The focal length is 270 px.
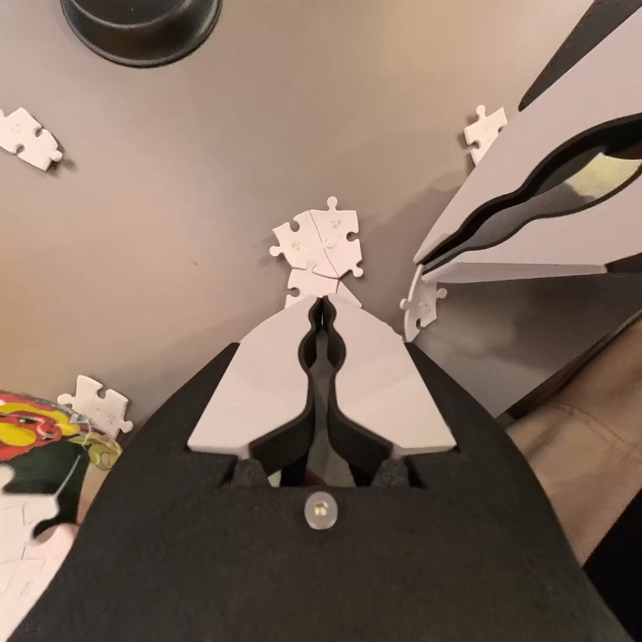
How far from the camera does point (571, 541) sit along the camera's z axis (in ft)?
0.484

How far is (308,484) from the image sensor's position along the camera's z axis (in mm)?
150

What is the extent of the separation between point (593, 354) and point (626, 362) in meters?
0.015

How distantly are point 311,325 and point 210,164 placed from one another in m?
0.122

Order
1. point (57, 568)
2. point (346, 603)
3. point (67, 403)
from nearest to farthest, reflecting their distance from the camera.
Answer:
point (346, 603) < point (57, 568) < point (67, 403)

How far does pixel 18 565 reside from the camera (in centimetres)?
6.9

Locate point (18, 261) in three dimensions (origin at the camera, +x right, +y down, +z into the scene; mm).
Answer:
(-165, -33, 151)

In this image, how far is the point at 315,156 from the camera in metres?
0.159

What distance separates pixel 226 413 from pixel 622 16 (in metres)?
0.149

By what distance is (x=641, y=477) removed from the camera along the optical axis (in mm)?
150

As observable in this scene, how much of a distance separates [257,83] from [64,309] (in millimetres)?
168

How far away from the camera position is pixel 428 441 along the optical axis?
0.210 feet

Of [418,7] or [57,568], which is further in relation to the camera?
[418,7]

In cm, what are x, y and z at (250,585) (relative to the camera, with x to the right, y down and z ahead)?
(-1.0, 3.9, 4.1)

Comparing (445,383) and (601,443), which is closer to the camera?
(445,383)

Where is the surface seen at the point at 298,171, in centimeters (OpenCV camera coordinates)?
(-1.3, -8.7, 15.9)

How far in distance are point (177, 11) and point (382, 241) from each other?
166 mm

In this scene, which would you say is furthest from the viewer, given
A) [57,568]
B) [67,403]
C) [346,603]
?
[67,403]

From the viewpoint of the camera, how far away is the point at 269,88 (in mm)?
160

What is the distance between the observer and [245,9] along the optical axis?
162 mm

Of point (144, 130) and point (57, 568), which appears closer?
point (57, 568)

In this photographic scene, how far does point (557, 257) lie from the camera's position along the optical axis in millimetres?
91

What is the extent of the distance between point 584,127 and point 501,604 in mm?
119
